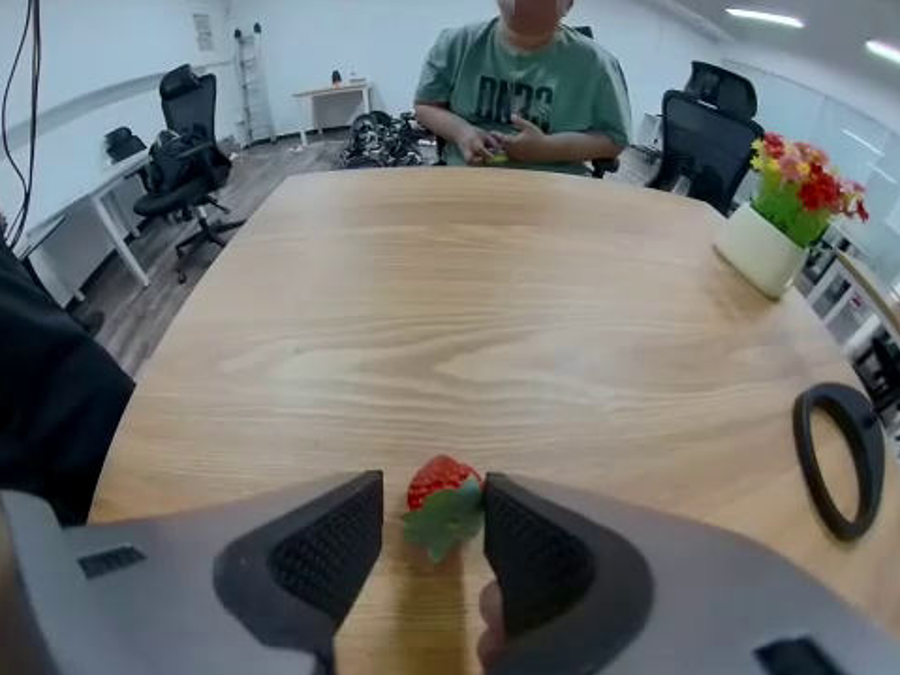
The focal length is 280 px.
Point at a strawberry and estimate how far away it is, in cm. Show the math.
Position in the image: (440, 474)
Edges: (407, 489), (471, 466)
Apparent span = √((471 - 407)² + (489 - 466)²) = 68 px
Real span ≈ 2.9 cm
Depth = focal length × real span / apparent span = 280 × 2.9 / 68 = 11.9 cm
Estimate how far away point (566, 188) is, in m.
0.36
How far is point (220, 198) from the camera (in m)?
2.17
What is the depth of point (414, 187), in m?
0.34
